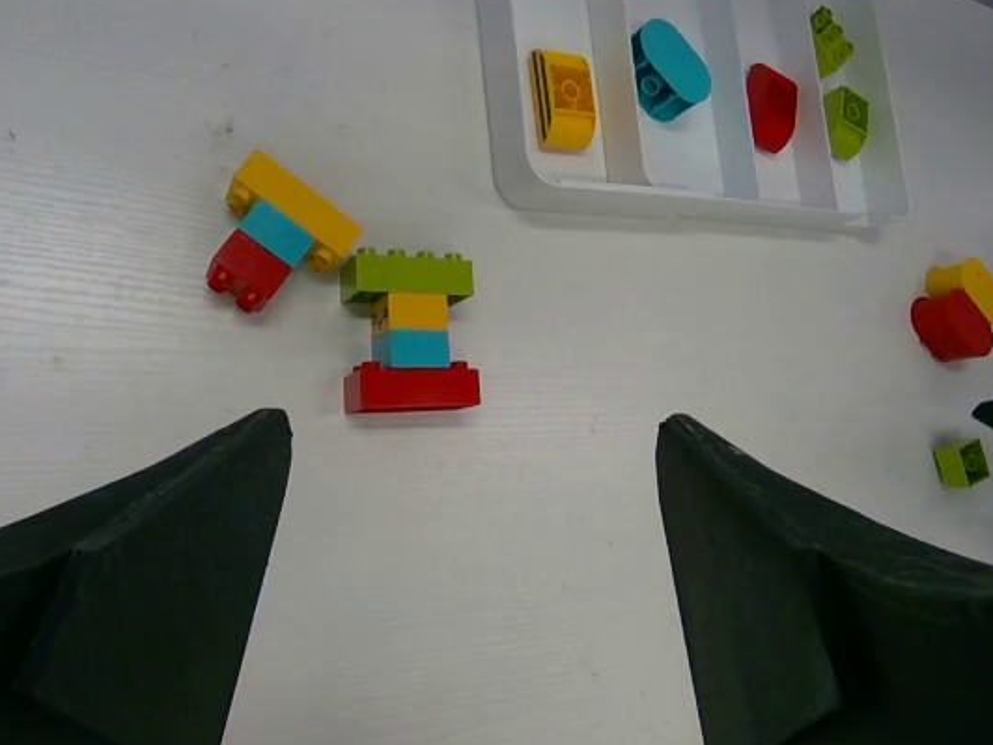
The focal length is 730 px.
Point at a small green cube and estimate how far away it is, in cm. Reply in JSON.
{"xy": [960, 462], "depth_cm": 55.8}
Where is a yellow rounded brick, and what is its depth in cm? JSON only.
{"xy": [973, 277], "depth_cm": 58.9}
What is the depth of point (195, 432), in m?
0.339
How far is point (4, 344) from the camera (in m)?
0.311
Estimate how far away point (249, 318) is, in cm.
35.8
